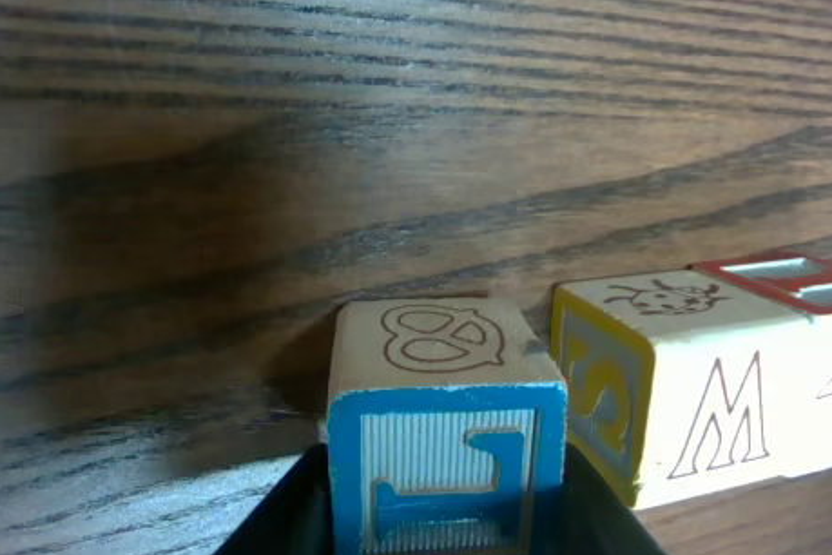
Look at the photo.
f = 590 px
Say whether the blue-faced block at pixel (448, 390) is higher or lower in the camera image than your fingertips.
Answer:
higher
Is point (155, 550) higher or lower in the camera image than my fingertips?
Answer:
lower
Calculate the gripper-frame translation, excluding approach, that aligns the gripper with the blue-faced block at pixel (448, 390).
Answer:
3 mm to the right, 27 mm up
